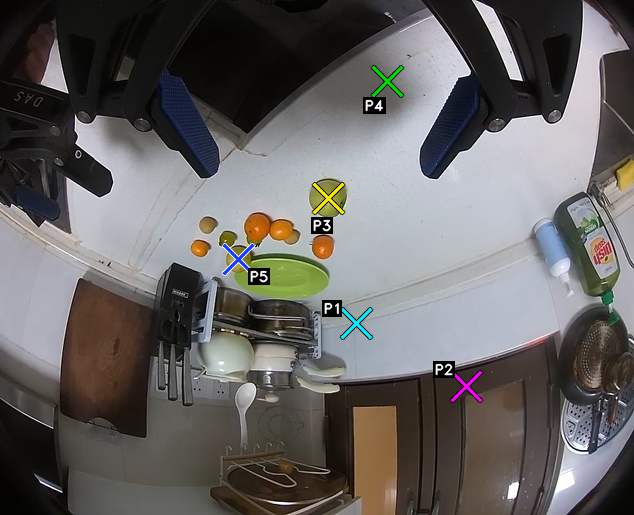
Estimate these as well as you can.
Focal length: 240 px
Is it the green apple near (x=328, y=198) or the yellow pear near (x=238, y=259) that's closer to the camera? the green apple
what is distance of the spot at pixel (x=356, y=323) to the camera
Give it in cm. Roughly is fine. approximately 75 cm
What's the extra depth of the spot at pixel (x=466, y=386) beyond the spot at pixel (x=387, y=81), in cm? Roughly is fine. approximately 29 cm
